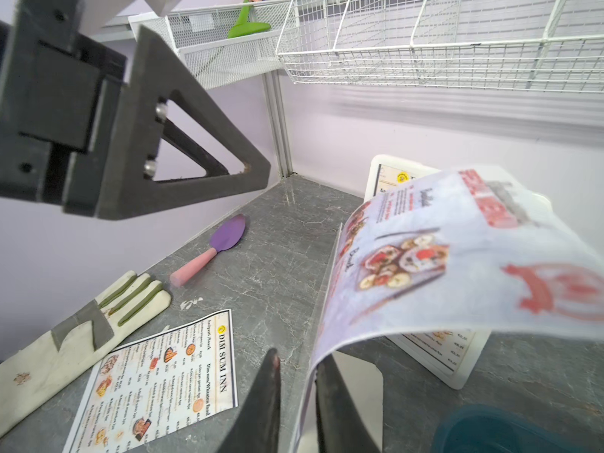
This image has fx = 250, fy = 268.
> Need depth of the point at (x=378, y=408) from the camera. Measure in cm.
approx. 29.3 centimeters
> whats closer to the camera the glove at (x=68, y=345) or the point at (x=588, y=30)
the point at (x=588, y=30)
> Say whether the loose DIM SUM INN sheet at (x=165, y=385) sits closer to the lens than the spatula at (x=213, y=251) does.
yep
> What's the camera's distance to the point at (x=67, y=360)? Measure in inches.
approx. 14.8 inches
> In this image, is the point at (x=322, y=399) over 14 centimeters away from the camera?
nope
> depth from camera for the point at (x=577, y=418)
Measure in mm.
approx. 272 millimeters
